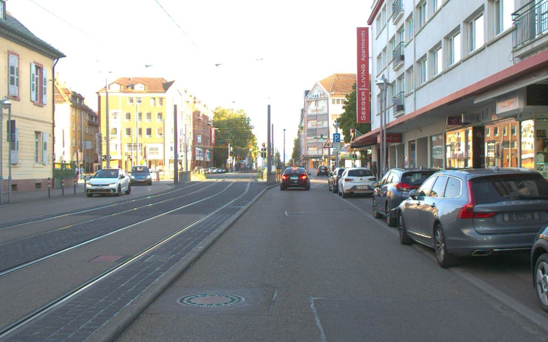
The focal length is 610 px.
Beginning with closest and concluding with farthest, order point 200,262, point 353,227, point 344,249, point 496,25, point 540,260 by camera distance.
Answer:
point 540,260 → point 200,262 → point 344,249 → point 353,227 → point 496,25

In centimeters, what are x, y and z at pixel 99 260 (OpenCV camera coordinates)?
(-274, 135, 978)

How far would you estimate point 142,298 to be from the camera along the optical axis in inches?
272

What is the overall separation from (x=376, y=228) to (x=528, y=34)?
7.26 meters

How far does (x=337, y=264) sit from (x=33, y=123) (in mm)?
34087

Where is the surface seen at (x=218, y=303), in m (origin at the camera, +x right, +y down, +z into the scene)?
(-0.63, 1.45, 7.02)

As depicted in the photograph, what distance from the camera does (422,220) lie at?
10.8 m

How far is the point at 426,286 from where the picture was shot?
310 inches

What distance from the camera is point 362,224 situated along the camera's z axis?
54.5 ft

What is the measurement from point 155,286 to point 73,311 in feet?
4.54

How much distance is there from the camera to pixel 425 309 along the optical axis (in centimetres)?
660

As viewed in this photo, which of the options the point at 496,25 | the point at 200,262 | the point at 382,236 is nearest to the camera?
the point at 200,262

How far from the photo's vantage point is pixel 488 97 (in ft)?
53.0

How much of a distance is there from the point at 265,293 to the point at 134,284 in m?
1.64

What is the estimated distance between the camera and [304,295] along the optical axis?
7424 millimetres

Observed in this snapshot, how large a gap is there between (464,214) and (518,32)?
11019 millimetres

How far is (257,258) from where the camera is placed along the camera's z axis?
10.4 metres

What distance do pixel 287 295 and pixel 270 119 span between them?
46069 millimetres

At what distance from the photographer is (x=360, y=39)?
49.8 metres

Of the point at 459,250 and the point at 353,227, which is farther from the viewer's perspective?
the point at 353,227

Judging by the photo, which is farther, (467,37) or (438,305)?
(467,37)

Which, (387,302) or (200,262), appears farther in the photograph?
(200,262)

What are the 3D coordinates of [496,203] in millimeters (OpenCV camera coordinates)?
(3160, 437, 8511)
